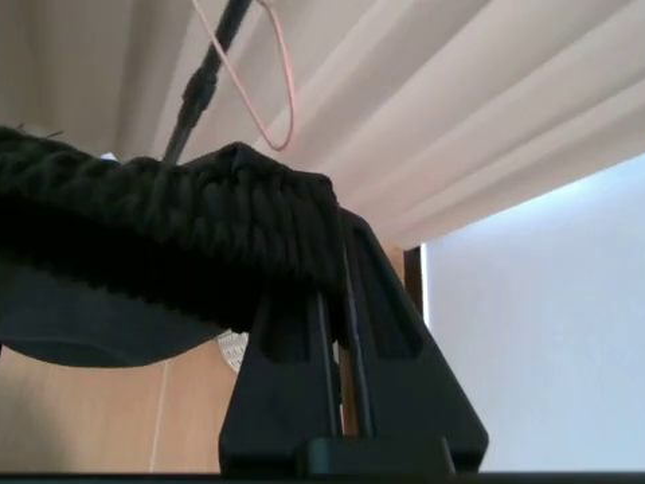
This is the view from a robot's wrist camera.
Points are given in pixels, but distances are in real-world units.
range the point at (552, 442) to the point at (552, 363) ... 18.8 centimetres
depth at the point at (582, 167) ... 109.4 centimetres
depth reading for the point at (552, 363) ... 112.3 centimetres
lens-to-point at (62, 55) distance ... 76.6 centimetres
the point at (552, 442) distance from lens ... 108.7 centimetres
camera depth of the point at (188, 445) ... 113.9 centimetres
